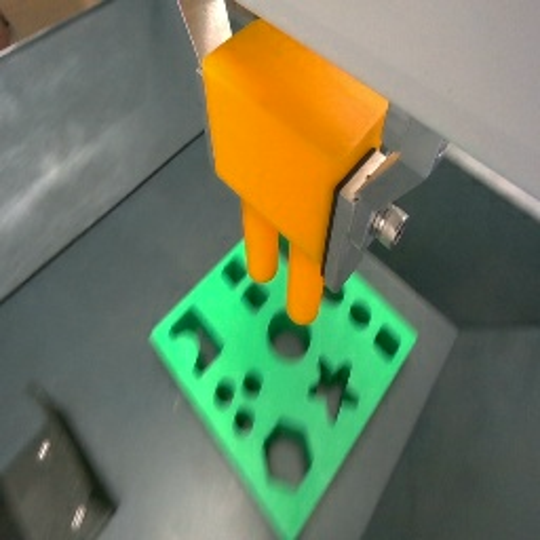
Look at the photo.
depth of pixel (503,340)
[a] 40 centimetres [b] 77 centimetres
a
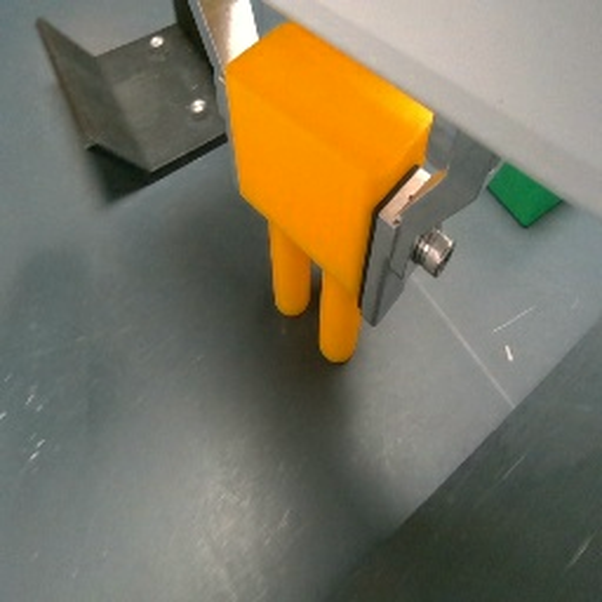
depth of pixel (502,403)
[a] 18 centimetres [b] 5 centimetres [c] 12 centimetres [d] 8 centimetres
a
